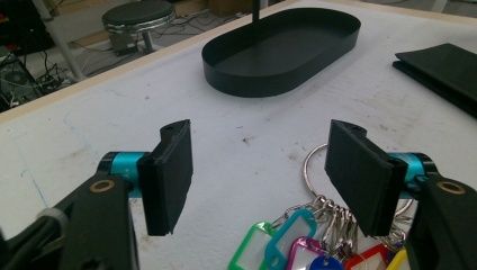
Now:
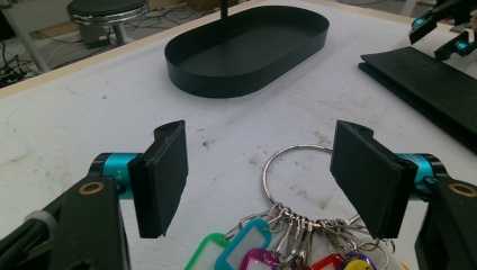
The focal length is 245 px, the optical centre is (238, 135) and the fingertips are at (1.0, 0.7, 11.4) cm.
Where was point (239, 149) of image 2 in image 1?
[277, 145]
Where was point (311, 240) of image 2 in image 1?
[356, 230]
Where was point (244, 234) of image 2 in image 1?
[291, 223]
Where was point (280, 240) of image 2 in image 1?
[326, 229]
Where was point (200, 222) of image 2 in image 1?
[246, 212]
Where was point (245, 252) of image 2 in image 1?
[293, 240]
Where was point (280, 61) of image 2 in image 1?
[313, 61]
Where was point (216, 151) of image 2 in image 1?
[256, 147]
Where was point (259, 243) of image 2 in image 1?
[305, 232]
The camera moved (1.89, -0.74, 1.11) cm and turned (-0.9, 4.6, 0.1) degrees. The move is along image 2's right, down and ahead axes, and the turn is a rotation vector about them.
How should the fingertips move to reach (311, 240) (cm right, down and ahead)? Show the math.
Match in image 1: (356, 230)
Lens distortion: small
With the camera's turn undone = (356, 230) rotated by (0.9, -4.6, -0.1) degrees = (332, 222)
Shift in x = 332 - 311 = 21 px
Pixels from centre = 332 - 238 = 94 px
Depth = (focal length · move right - pixels from centre · move ahead) / shift = (245 · 1.89 - 94 · 1.11) / 21 = (463.05 - 104.34) / 21 = 358.71 / 21 = 17.1 cm
Right of the camera = (x - centre x) · depth / focal length = (311 - 238) · 17.1 / 245 = 5.1 cm
Down from the camera = (y - centre y) · depth / focal length = (240 - 135) · 17.1 / 245 = 7.3 cm
Offset = (right, down, depth) - fingertips = (5.1, 7.3, 17.1) - (1.0, 0.7, 11.4) = (4.1, 6.6, 5.7) cm
If I closed now, would that point be between the fingertips? no
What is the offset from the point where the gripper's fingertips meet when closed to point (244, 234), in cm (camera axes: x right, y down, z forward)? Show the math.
Match in image 1: (291, 223)
Lens distortion: small
With the camera's turn undone = (291, 223) rotated by (0.9, -4.6, -0.1) degrees = (271, 217)
Shift in x = 271 - 244 = 27 px
Pixels from centre = 271 - 238 = 33 px
Depth = (focal length · move right - pixels from centre · move ahead) / shift = (245 · 1.89 - 33 · 1.11) / 27 = (463.05 - 36.63) / 27 = 426.42 / 27 = 15.8 cm
Right of the camera = (x - centre x) · depth / focal length = (244 - 238) · 15.8 / 245 = 0.4 cm
Down from the camera = (y - centre y) · depth / focal length = (234 - 135) · 15.8 / 245 = 6.4 cm
Offset = (right, down, depth) - fingertips = (0.4, 6.4, 15.8) - (1.0, 0.7, 11.4) = (-0.6, 5.7, 4.4) cm
If I closed now, would that point be between the fingertips? no
